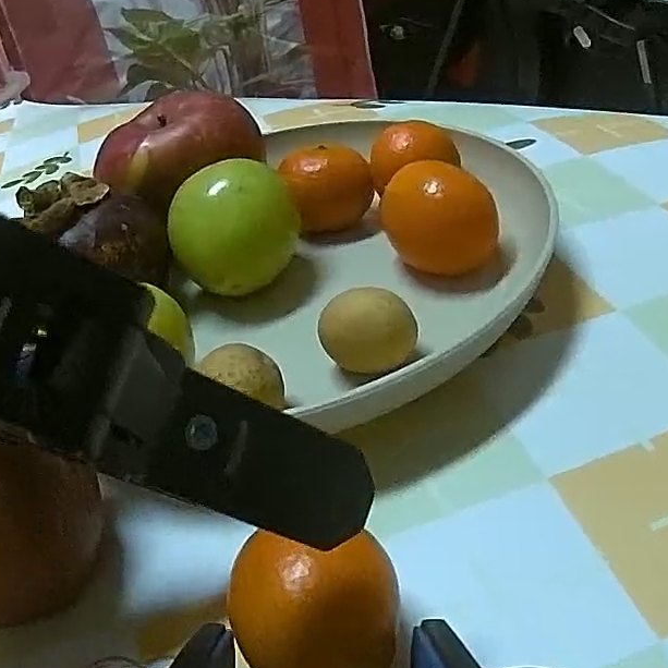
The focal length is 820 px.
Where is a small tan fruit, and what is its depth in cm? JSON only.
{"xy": [366, 330], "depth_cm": 21.2}
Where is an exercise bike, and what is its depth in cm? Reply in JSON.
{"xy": [487, 1], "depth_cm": 93.9}
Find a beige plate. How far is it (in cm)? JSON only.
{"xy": [294, 295], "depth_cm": 26.2}
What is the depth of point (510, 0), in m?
0.91
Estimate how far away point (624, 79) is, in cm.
80.1
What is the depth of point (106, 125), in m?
0.47
